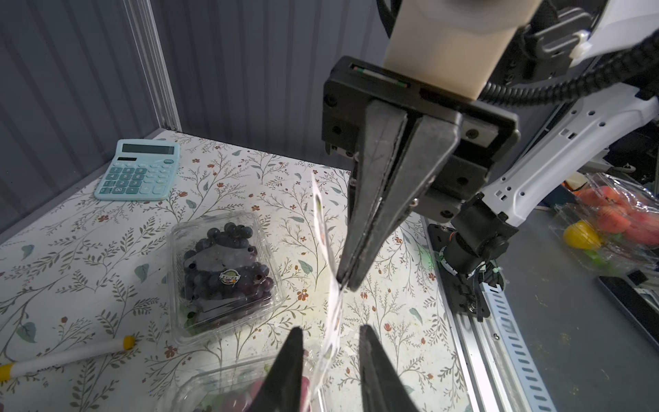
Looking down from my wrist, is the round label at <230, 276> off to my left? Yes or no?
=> yes
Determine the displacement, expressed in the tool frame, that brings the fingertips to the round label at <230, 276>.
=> 0.129 m to the left, 0.126 m down, 0.167 m forward
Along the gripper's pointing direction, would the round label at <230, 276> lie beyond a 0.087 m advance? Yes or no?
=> yes
